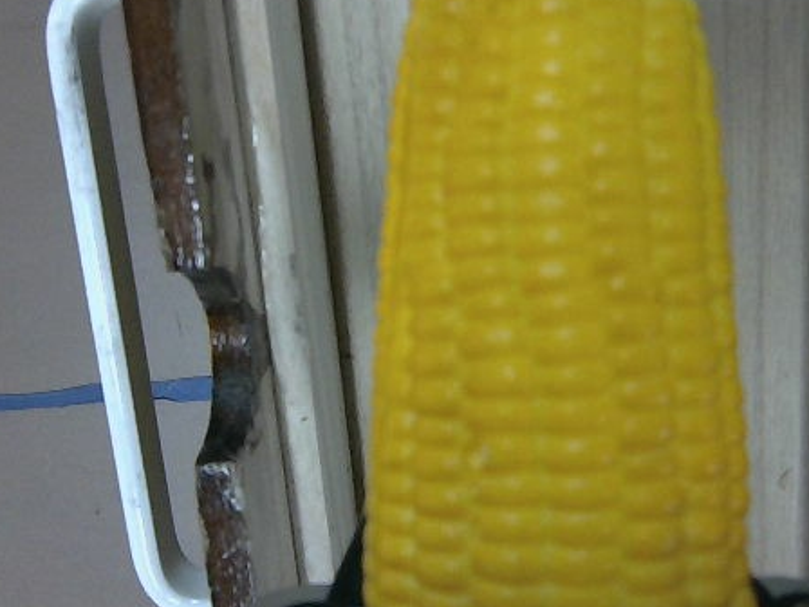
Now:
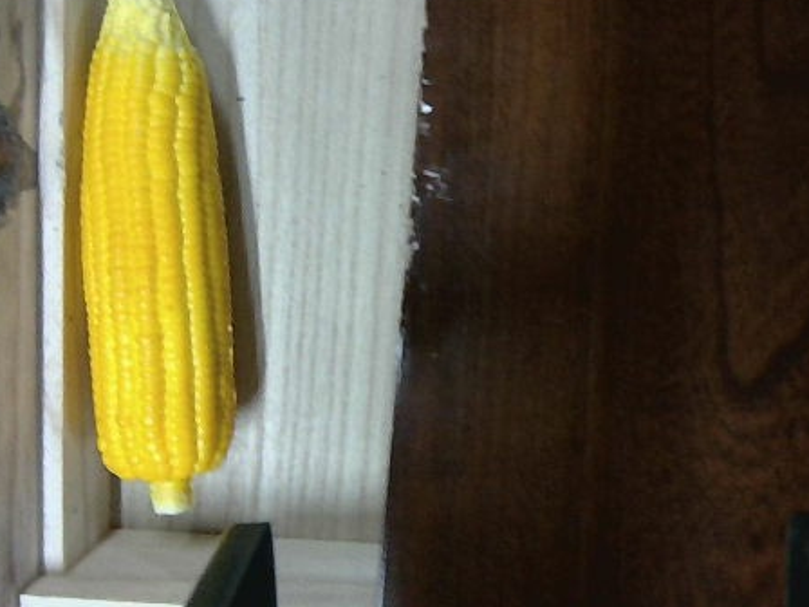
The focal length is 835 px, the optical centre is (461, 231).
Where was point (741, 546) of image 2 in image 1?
out of view
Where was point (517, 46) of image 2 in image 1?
out of view
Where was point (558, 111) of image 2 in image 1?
out of view
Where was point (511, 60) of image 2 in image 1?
out of view
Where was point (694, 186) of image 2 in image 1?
out of view
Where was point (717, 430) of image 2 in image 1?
out of view
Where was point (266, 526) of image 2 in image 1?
on the gripper
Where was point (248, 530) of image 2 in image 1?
on the gripper
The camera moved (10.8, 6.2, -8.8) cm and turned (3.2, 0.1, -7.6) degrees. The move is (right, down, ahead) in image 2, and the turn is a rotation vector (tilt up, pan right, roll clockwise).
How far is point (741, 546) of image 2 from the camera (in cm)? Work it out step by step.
Same point in image 1: out of view, so can't triangulate
Depth by eye ≈ 21.5 cm
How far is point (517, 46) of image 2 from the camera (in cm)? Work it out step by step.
Same point in image 1: out of view, so can't triangulate
Depth by eye ≈ 19.8 cm
